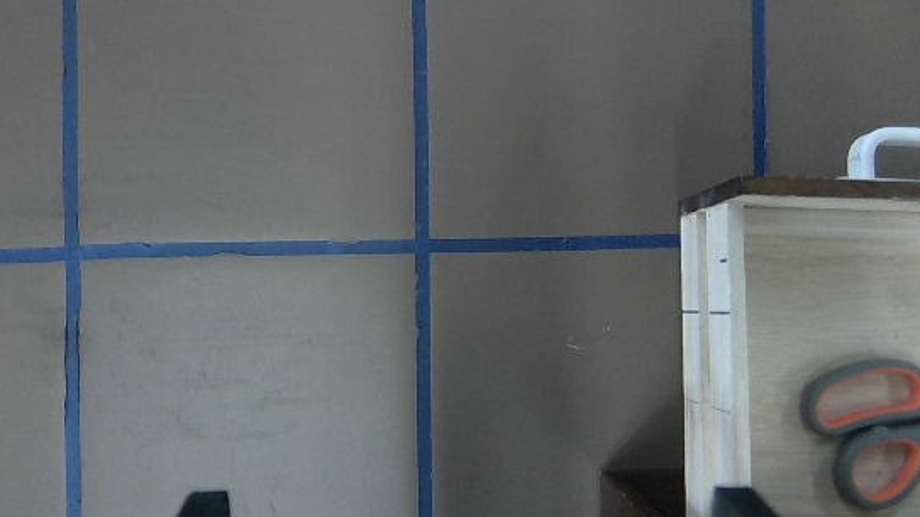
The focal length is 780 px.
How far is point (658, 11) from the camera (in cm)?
55.9
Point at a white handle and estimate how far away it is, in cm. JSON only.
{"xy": [892, 136], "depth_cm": 41.9}
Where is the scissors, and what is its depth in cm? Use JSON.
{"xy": [880, 404], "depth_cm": 43.6}
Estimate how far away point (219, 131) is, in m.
0.548
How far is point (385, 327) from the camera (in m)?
0.549
